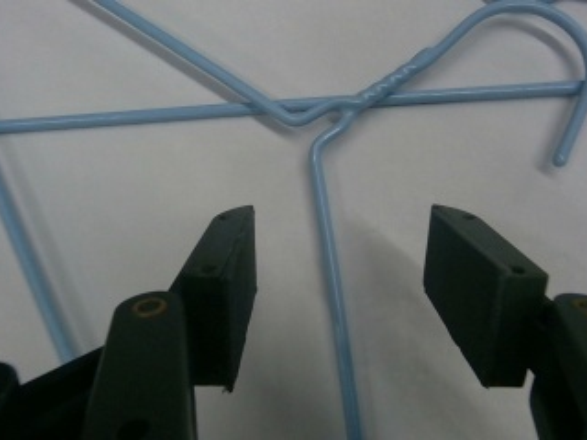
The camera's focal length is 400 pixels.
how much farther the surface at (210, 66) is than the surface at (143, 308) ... 0.082 m
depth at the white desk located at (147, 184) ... 0.143 m
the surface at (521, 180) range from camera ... 0.130 m
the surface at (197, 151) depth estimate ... 0.144 m
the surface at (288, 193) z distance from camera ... 0.137 m
